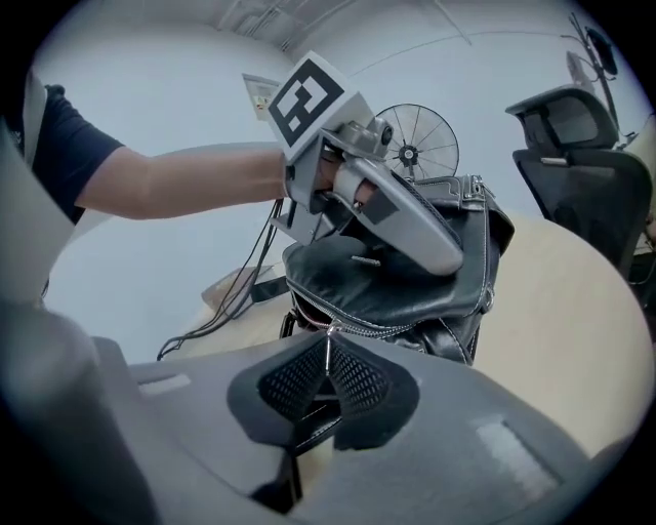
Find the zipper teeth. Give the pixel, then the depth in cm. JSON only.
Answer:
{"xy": [379, 333], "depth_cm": 11.4}

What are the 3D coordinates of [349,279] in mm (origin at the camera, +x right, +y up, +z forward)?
(21, -22, 157)

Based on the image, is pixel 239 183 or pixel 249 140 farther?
pixel 249 140

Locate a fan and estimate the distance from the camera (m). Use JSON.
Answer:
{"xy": [415, 138], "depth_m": 0.871}

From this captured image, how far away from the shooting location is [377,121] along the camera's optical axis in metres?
0.106

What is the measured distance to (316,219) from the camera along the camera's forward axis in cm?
14.4

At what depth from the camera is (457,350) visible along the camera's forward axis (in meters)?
0.084

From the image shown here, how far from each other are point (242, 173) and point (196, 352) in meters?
0.359

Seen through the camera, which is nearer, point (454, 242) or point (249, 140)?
point (454, 242)

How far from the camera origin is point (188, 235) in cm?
65.5

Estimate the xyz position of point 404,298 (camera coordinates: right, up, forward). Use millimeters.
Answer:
(59, -32, 111)

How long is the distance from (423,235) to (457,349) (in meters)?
0.089

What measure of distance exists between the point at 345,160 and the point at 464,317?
144mm

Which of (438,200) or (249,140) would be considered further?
(249,140)

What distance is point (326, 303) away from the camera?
14.8 centimetres

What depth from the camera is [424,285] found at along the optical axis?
0.109 metres

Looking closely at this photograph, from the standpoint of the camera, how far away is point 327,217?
0.143 metres

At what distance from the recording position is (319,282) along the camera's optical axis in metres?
0.171

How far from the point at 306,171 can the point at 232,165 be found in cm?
8.8

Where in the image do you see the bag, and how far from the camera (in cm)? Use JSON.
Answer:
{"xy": [410, 288], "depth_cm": 11.5}
